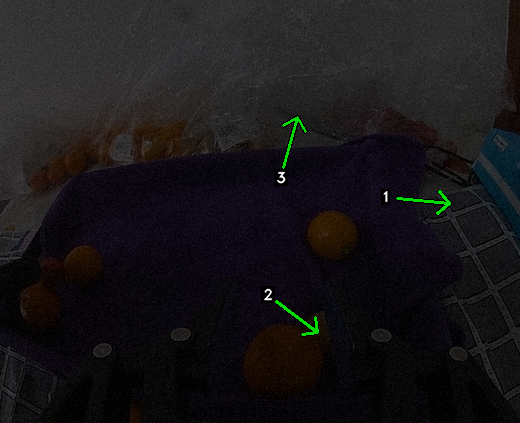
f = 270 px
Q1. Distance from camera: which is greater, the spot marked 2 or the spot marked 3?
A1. the spot marked 3

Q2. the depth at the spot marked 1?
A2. 19 cm

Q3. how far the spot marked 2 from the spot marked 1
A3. 17 cm

